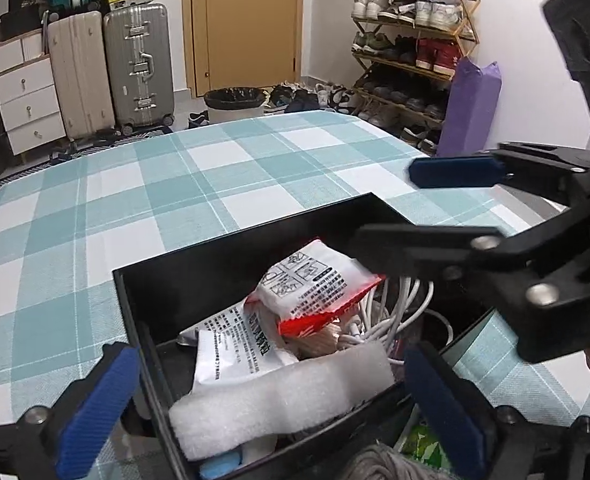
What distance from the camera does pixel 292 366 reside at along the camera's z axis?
123 mm

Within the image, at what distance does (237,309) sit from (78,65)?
1.75 m

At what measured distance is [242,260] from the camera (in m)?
0.20

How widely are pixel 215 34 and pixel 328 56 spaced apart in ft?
2.80

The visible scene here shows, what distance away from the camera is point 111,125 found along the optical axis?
1.54 metres

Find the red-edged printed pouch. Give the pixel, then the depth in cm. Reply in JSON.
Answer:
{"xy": [316, 289], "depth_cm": 16.5}

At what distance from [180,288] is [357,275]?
100mm

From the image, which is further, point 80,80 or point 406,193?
point 80,80

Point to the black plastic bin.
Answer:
(146, 318)

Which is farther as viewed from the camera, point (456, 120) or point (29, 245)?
point (456, 120)

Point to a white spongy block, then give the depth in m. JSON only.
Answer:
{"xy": [282, 395], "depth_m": 0.112}

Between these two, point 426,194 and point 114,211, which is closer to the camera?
point 114,211

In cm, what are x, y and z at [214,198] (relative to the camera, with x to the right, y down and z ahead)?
(-8.6, -4.4, 34.5)

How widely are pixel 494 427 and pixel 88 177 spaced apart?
0.47 meters

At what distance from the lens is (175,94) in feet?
6.77

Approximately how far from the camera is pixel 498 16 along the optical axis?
102.8cm

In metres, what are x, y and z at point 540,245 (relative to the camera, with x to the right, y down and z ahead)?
(0.071, 0.001, 0.075)

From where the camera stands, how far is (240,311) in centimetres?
20.2

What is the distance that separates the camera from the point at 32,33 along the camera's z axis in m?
1.00

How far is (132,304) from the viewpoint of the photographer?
0.16 meters
